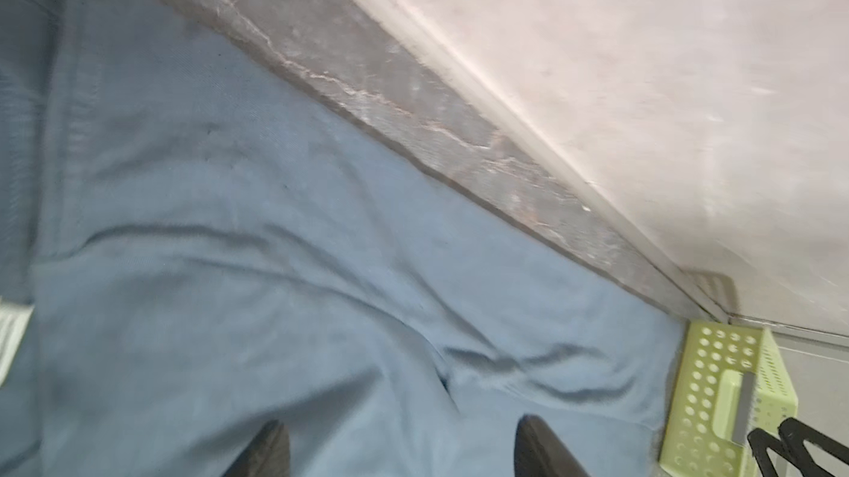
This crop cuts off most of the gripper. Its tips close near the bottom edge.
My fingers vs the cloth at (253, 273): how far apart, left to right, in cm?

7.0 cm left.

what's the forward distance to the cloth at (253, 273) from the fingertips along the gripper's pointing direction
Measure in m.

0.102 m.

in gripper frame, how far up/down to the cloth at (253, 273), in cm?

2.3 cm down.

